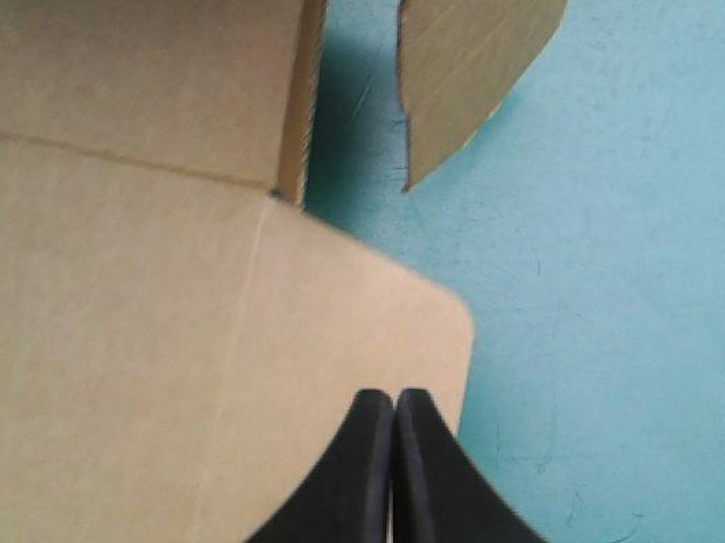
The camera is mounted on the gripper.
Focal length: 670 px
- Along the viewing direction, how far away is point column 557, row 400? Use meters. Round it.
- Around 0.28 m
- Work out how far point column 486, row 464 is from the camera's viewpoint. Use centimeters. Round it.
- Around 28 cm
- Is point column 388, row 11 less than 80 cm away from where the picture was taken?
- Yep
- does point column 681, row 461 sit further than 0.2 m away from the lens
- Yep
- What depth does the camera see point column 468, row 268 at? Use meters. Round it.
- Around 0.29 m
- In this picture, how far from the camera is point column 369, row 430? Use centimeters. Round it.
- Around 10 cm
